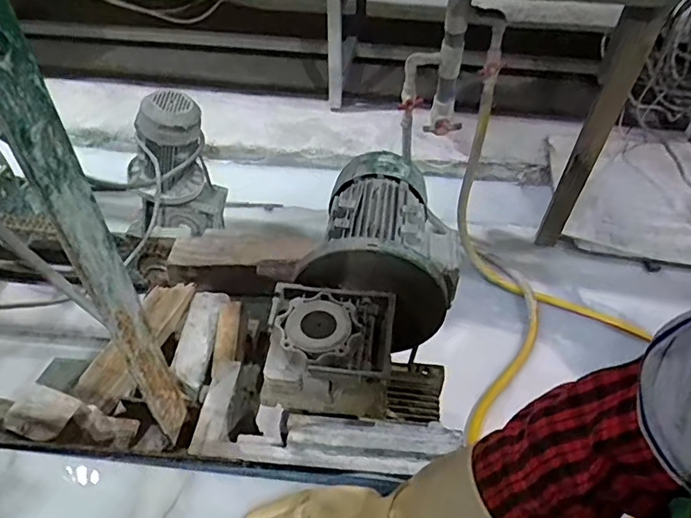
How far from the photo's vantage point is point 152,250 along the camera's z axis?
4.399ft

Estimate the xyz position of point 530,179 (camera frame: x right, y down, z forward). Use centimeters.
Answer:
(72.9, -31.2, 212.1)

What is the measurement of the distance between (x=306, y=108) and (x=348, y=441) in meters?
2.117

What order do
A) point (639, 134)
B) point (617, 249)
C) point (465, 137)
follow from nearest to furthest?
point (617, 249), point (639, 134), point (465, 137)

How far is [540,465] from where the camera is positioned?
0.367 metres

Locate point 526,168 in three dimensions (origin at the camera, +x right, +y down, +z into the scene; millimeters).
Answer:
(717, -359, 2132)

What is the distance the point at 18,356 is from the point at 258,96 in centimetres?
138.0

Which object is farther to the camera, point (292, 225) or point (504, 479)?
point (292, 225)

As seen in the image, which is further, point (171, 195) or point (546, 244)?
point (546, 244)

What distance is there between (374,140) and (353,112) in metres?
0.179

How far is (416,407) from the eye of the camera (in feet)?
2.264

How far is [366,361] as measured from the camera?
0.590 meters

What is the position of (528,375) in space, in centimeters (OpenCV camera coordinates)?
(54.7, 34.8, 160.9)

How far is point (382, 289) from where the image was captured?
635 mm

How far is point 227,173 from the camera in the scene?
2285 millimetres

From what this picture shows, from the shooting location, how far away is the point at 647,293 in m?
1.697

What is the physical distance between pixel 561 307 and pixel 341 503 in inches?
54.14

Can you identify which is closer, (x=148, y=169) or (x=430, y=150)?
(x=148, y=169)

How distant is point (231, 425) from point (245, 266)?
422mm

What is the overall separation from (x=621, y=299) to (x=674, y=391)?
1572mm

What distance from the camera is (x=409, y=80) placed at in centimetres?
142.0

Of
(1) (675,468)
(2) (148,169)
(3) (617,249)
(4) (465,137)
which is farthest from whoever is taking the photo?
(4) (465,137)

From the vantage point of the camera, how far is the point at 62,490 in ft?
1.745
